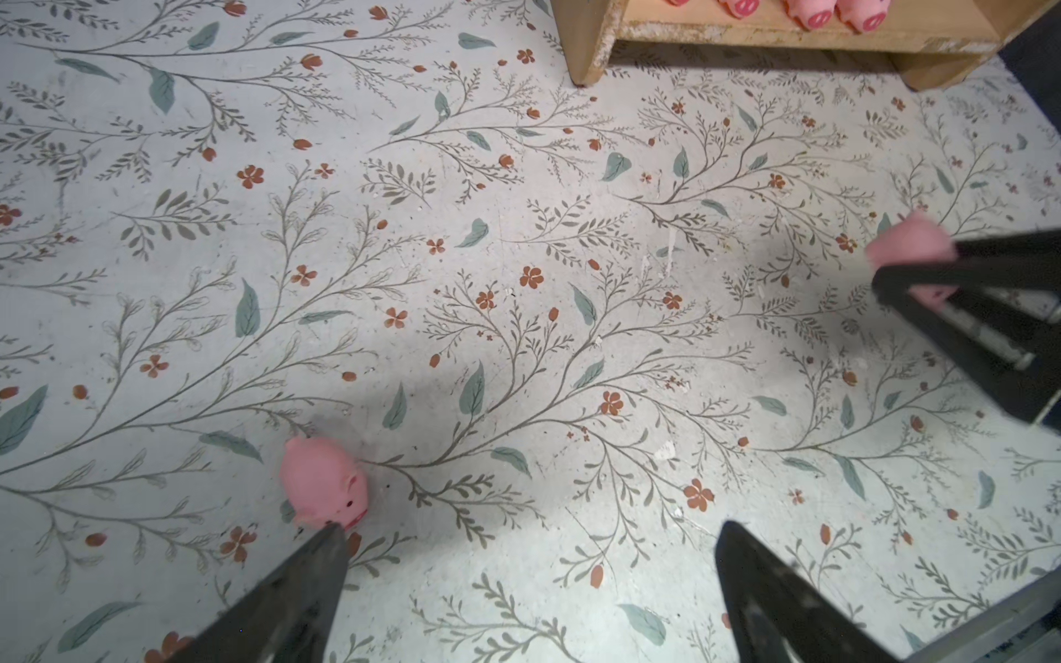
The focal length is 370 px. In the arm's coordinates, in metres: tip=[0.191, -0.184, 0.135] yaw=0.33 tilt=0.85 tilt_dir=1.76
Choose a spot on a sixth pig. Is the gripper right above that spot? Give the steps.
Sixth pig: at (323, 486)
Spot straight below the gripper: (493, 513)
Offset right in the image ≈ -0.083 m
Offset up in the image ≈ 0.014 m
Image right, in the arm's axes = (cos(yaw), sin(yaw)) = (cos(0.33), sin(0.33)) = (0.946, 0.324)
Image up, in the arm's axes = (-sin(yaw), cos(yaw)) = (-0.324, 0.946)
Move = offset right * image right + offset up * image up = -0.083 * (0.946, 0.324) + 0.014 * (-0.324, 0.946) = (-0.083, -0.014) m
Target = tip + move = (0.191, -0.184) + (-0.083, -0.014) = (0.108, -0.198) m
Length of the move = sqrt((-0.083)^2 + (-0.014)^2) = 0.084 m
Lined up (within 0.02 m)? 0.084 >= 0.02, so no
